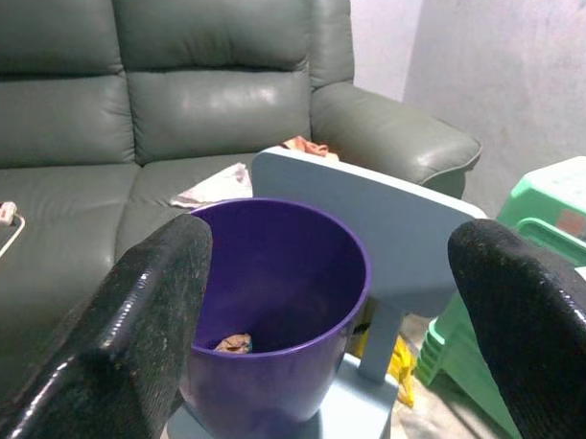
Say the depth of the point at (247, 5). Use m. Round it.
Roughly 1.05m.

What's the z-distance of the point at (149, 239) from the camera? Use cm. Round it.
Depth: 8cm.

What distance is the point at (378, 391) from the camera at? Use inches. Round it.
Roughly 27in from the viewpoint.

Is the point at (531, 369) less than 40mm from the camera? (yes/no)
No.

